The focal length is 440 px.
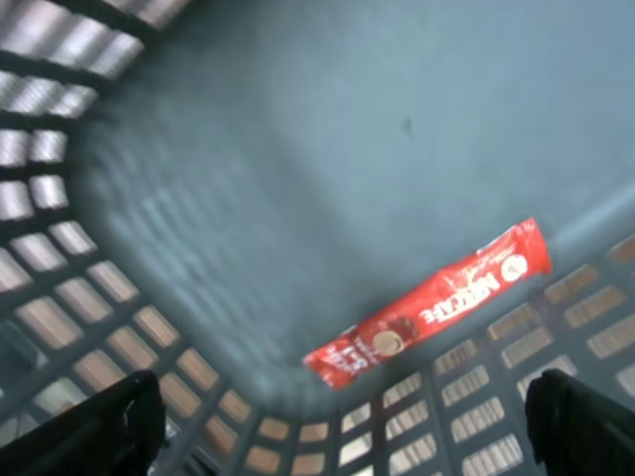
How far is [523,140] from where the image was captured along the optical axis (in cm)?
22.0

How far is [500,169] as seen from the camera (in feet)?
0.74

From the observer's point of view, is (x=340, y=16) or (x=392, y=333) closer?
(x=340, y=16)

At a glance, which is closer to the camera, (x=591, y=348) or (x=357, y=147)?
(x=591, y=348)

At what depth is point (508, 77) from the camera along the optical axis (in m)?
0.21

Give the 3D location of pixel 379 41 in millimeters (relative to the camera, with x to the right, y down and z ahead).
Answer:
(32, -99, 218)

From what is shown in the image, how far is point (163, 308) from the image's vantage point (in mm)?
270

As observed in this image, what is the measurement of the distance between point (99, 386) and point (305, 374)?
0.11 m

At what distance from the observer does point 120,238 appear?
0.27 meters

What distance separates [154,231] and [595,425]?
0.799 feet

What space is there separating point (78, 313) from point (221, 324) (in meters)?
0.08

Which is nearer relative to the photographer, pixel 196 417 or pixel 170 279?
pixel 196 417

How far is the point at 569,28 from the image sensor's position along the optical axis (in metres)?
0.20

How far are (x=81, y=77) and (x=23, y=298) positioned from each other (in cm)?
10.9

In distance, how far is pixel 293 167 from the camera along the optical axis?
243 millimetres

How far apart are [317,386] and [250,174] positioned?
0.14 metres

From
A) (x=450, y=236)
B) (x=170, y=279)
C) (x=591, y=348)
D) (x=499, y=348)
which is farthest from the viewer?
(x=170, y=279)

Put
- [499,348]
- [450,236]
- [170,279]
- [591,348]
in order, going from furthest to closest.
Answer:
[170,279] > [450,236] > [499,348] > [591,348]

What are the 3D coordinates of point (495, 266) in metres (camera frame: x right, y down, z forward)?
(0.097, 0.015, 0.231)

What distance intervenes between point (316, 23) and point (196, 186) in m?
0.11

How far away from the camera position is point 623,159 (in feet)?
0.70

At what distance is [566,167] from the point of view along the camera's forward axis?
22.0 centimetres

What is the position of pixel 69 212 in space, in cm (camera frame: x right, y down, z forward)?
(-13.8, -1.4, 25.4)
